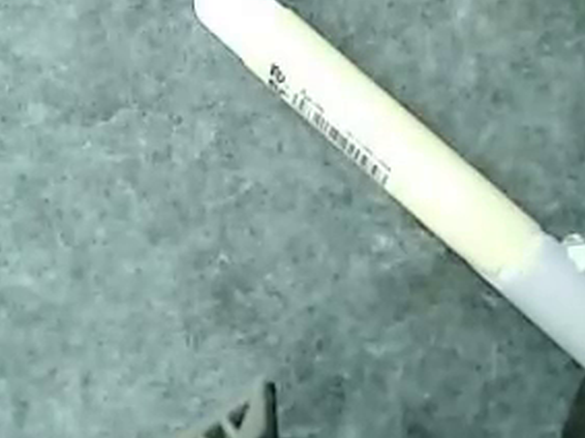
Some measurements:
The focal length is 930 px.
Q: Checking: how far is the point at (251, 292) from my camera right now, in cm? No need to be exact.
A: I'd say 15 cm.
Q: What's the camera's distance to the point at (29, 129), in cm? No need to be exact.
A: About 17 cm from the camera.
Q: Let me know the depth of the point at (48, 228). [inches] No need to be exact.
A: It's roughly 6 in from the lens.
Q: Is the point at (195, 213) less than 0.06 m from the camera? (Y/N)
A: N.
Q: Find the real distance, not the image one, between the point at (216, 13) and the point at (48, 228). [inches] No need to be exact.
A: It comes to 2 in.
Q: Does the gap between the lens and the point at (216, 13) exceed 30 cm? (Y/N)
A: N.
